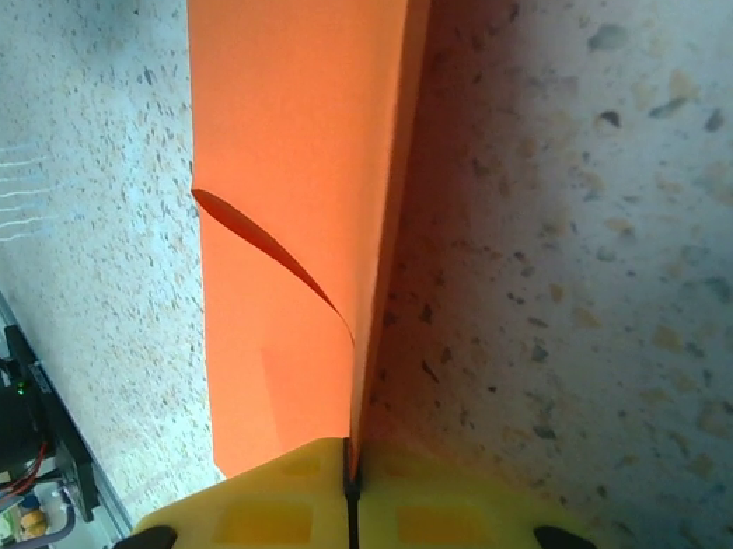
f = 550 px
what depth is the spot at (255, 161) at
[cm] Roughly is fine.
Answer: ~11 cm
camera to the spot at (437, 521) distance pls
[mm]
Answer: ~70 mm
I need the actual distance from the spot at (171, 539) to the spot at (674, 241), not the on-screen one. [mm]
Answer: ~63 mm
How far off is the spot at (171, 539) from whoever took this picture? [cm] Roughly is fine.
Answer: ~6 cm
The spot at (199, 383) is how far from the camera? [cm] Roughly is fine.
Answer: ~17 cm
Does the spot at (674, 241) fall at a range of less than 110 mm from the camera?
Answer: Yes
